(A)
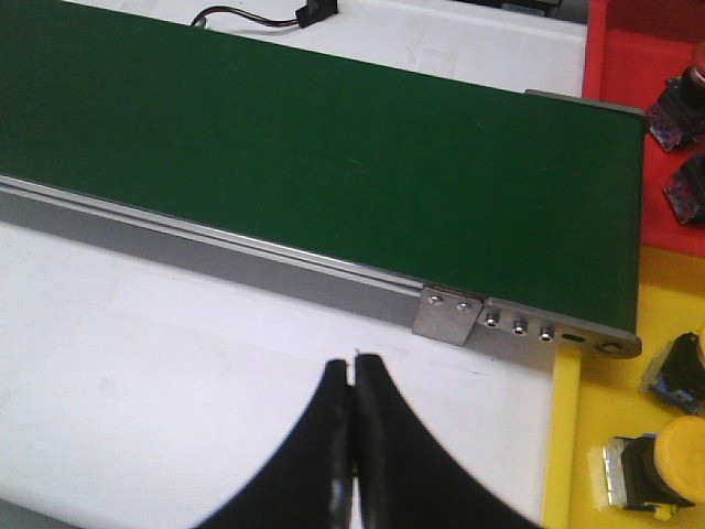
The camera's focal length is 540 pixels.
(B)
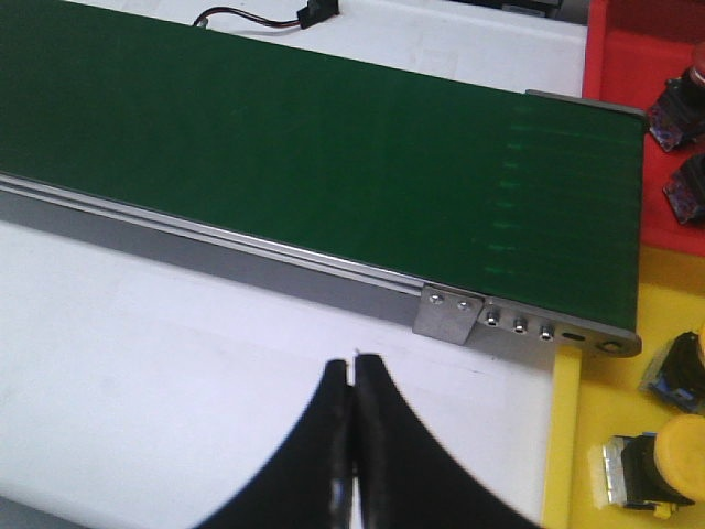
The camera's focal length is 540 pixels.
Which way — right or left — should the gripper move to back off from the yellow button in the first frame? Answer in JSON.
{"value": "left"}
